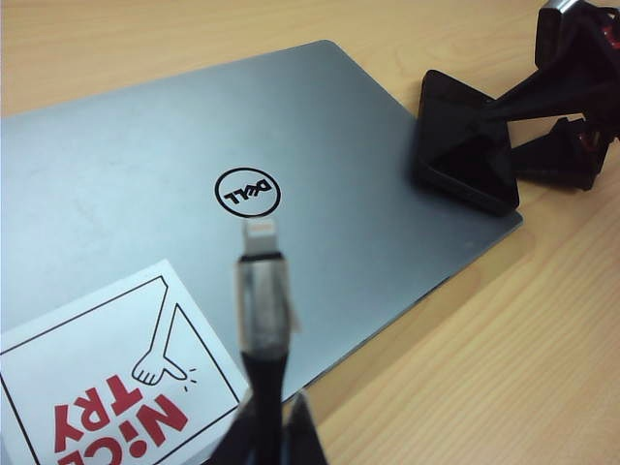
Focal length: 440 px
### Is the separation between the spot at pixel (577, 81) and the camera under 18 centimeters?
No.

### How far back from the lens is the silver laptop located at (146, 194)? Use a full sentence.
The camera is separated from the silver laptop located at (146, 194) by 25.2 centimeters.

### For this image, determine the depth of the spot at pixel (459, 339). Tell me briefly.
The depth of the spot at pixel (459, 339) is 26.7 centimeters.

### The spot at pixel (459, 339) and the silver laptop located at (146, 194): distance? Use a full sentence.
Measured point to point, the spot at pixel (459, 339) and the silver laptop located at (146, 194) are 20.3 centimeters apart.

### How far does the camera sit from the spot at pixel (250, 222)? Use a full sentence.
Measured from the camera, the spot at pixel (250, 222) is 25.6 centimeters away.

